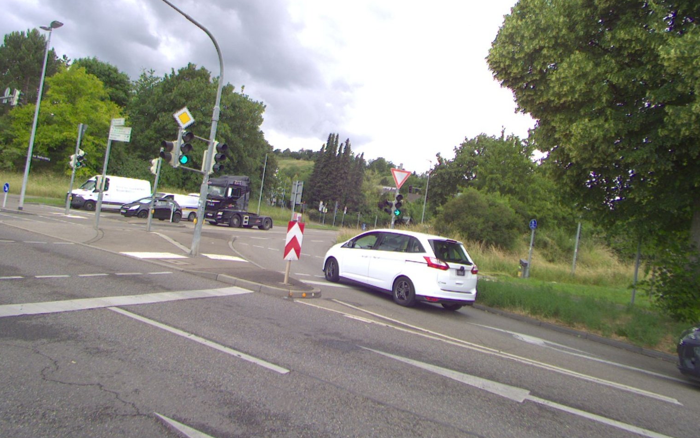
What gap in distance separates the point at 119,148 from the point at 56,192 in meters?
14.3

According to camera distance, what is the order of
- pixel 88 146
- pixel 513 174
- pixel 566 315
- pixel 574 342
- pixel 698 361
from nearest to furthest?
pixel 698 361 → pixel 574 342 → pixel 566 315 → pixel 513 174 → pixel 88 146

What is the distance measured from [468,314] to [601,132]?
15.2 feet

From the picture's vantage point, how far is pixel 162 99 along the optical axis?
56.0 meters

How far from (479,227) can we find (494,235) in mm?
1301

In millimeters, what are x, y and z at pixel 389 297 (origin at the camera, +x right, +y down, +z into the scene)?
(956, 1860, 11305)

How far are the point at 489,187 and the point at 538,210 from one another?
150 inches

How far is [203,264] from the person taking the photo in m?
10.8

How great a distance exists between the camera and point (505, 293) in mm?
12123

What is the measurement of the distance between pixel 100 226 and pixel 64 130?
1310 inches

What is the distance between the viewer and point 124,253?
10.9 m

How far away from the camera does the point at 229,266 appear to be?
1120 centimetres

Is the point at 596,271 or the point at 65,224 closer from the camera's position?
the point at 65,224

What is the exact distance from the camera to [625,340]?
32.1ft

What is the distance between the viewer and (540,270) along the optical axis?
24.4 m

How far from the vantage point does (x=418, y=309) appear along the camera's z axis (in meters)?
9.87

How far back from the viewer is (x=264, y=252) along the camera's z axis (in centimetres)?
1746

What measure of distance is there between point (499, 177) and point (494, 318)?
24935mm

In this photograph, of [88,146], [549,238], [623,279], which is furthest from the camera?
[88,146]

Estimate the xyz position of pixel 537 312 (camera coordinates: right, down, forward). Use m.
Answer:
(4.54, 2.18, 11.38)

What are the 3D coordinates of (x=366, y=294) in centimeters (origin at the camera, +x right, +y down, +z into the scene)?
(37, 171, 1077)

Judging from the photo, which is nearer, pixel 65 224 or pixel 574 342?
pixel 574 342

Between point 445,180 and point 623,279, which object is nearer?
point 623,279
